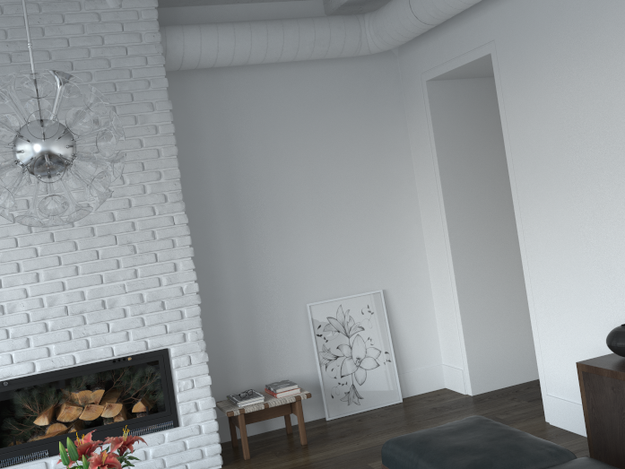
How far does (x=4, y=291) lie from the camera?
16.1 ft

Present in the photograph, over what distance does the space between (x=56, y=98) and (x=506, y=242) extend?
168 inches

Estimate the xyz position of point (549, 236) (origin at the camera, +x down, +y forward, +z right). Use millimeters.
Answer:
(11, 4869, 1456)

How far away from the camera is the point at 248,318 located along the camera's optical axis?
599cm

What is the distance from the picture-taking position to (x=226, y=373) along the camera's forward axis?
593cm

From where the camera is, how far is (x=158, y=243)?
204 inches

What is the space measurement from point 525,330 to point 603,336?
1766mm

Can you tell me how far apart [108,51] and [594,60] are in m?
2.98

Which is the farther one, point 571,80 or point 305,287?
point 305,287

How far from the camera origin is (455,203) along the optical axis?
20.1 feet

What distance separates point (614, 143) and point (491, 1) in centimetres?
141

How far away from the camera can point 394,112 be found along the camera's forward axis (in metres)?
6.40

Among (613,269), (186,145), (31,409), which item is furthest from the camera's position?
(186,145)

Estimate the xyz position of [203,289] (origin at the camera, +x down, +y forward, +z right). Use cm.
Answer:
(40, 589, -80)

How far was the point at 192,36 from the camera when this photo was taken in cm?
540

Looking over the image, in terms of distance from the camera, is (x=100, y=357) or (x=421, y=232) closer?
(x=100, y=357)

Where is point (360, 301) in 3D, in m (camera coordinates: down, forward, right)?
(0.52, 6.25, 0.38)

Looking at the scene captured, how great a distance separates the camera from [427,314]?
21.2 ft

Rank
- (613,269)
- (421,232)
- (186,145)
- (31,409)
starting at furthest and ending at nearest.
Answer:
(421,232) > (186,145) > (31,409) > (613,269)

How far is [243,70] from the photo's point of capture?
600 centimetres

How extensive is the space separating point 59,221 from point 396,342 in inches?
158

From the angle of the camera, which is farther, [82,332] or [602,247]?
[82,332]

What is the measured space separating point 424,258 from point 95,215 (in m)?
2.70
